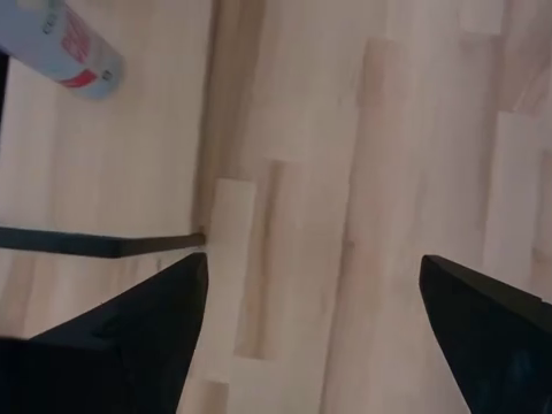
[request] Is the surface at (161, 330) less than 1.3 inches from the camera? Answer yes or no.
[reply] No
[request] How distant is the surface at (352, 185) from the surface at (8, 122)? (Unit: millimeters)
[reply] 342 millimeters
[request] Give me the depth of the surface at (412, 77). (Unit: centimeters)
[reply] 38.0 centimeters
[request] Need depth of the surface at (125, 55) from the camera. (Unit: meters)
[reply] 0.360 meters
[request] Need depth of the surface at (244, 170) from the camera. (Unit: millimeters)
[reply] 389 millimeters
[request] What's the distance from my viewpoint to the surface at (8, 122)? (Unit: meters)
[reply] 0.366 meters
